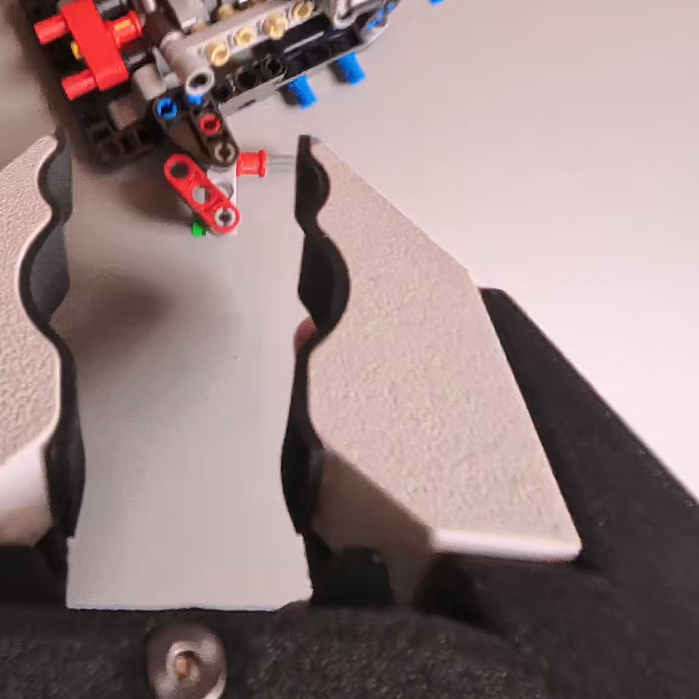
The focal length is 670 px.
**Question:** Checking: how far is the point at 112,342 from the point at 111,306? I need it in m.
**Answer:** 0.010 m.

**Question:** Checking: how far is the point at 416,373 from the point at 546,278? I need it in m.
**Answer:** 0.134 m.

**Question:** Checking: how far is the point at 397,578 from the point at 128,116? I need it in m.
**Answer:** 0.133 m.

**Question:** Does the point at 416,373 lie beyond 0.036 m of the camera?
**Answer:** Yes.

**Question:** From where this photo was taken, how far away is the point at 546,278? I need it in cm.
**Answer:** 20.8 cm.

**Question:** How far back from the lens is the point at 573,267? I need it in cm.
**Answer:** 21.0 cm.

